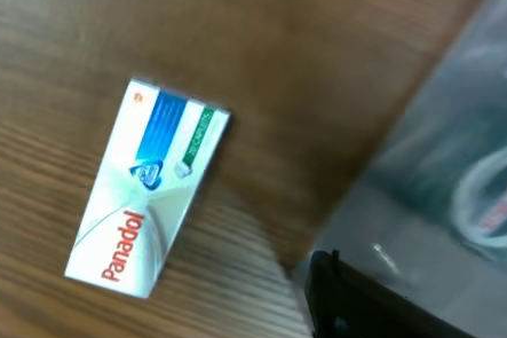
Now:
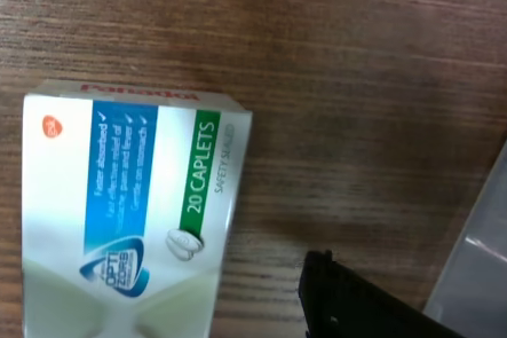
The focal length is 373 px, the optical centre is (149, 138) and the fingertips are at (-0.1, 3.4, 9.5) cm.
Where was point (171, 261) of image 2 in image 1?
[173, 176]
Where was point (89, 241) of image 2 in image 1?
[138, 155]
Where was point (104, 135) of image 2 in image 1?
[160, 107]
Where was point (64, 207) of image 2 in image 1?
[131, 137]
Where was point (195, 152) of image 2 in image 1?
[198, 126]
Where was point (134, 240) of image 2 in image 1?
[159, 161]
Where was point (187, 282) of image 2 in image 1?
[178, 189]
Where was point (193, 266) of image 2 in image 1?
[184, 182]
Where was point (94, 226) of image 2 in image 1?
[142, 149]
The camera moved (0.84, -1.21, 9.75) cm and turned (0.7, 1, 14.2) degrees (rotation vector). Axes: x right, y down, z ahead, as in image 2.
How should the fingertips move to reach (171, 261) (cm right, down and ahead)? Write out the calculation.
Same point in image 1: (173, 176)
Lens distortion: small
With the camera's turn undone = (173, 176) rotated by (-0.7, -1, -14.2) degrees = (176, 174)
Parallax in y = 174 − 261 = -87 px
Pixels from centre = 174 − 138 = 36 px
Depth = (focal length × move down − pixels from centre × move ahead) ÷ parallax = (373 × (-1.21) − 36 × 9.75) ÷ (-87) = (-451.33 − 351) ÷ (-87) = -802.33 ÷ (-87) = 9.2 cm
Right of the camera = (x − centre x) × depth ÷ focal length = (171 − 149) × 9.2 ÷ 373 = 0.5 cm
Down from the camera = (y − centre y) × depth ÷ focal length = (261 − 138) × 9.2 ÷ 373 = 3.0 cm
From the fingertips = (right, down, depth) − fingertips = (0.5, 3.0, 9.2) − (-0.1, 3.4, 9.5) = (0.6, -0.4, -0.3) cm
If I closed now, would that point be between the fingertips? yes
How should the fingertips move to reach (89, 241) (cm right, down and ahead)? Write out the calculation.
Same point in image 1: (138, 155)
Lens distortion: small
With the camera's turn undone = (138, 155) rotated by (-0.7, -1, -14.2) degrees = (137, 163)
Parallax in y = 163 − 241 = -78 px
Pixels from centre = 163 − 138 = 25 px
Depth = (focal length × move down − pixels from centre × move ahead) ÷ parallax = (373 × (-1.21) − 25 × 9.75) ÷ (-78) = (-451.33 − 243.75) ÷ (-78) = -695.08 ÷ (-78) = 8.9 cm
Right of the camera = (x − centre x) × depth ÷ focal length = (89 − 149) × 8.9 ÷ 373 = -1.4 cm
Down from the camera = (y − centre y) × depth ÷ focal length = (241 − 138) × 8.9 ÷ 373 = 2.5 cm
From the fingertips = (right, down, depth) − fingertips = (-1.4, 2.5, 8.9) − (-0.1, 3.4, 9.5) = (-1.3, -0.9, -0.6) cm
If I closed now, would that point be between the fingertips? maybe
